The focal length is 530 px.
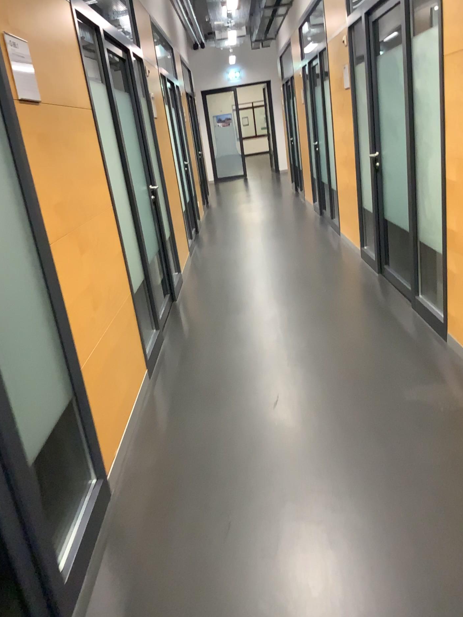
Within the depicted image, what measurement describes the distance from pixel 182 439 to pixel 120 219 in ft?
4.30

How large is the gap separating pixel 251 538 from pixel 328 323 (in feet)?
6.86

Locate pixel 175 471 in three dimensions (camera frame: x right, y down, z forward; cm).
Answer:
(-25, 72, 234)

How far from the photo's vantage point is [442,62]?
2558 millimetres

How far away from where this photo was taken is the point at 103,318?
243 centimetres

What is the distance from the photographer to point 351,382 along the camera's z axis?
2892mm

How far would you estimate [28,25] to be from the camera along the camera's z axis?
197cm

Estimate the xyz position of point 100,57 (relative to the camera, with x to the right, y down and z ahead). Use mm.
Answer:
(-742, -1420, 2962)

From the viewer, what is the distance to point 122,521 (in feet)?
6.79

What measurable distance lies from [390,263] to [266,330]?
147 centimetres

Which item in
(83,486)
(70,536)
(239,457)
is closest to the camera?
(70,536)

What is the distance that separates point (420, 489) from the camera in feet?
6.61

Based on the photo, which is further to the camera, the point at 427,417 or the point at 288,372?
the point at 288,372

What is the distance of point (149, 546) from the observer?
1.93m

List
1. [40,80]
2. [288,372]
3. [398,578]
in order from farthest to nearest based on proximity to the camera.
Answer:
[288,372], [40,80], [398,578]

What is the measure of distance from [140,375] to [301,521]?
142 centimetres

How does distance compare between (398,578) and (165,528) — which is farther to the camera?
(165,528)

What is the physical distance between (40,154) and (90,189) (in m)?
0.55

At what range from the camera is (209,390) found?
3029 mm

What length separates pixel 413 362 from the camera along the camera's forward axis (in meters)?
3.03

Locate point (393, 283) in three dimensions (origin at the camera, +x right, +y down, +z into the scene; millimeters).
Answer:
(1333, -206, 4347)

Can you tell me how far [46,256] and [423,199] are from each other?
2362mm

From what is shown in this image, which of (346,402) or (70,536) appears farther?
(346,402)
